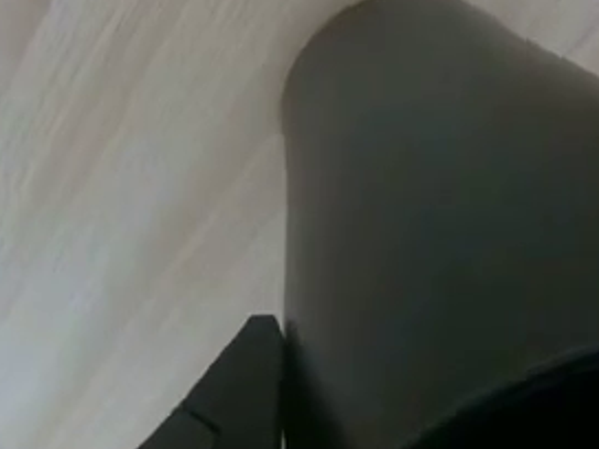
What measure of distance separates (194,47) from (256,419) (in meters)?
0.122

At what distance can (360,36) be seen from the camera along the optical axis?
6.18 inches

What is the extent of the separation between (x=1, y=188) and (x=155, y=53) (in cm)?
6.0

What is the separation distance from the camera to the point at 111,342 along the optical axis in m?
0.224

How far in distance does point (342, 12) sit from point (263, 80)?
0.083ft

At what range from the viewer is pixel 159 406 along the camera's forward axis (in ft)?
0.791

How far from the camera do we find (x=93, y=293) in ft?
0.700

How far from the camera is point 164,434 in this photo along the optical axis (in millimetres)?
67

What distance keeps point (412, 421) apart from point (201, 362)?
175 millimetres

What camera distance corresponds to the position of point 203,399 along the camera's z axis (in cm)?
7.5

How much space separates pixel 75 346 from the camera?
225 mm

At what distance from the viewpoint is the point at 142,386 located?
235 millimetres

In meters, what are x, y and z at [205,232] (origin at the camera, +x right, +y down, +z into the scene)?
(-0.027, 0.002, 0.203)

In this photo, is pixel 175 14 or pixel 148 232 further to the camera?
pixel 148 232

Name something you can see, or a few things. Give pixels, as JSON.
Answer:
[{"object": "black cup", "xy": [540, 236]}]

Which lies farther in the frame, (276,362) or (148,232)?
(148,232)

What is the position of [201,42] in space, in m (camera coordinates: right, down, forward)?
(-0.025, -0.045, 0.173)

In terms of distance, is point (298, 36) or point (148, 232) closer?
point (298, 36)
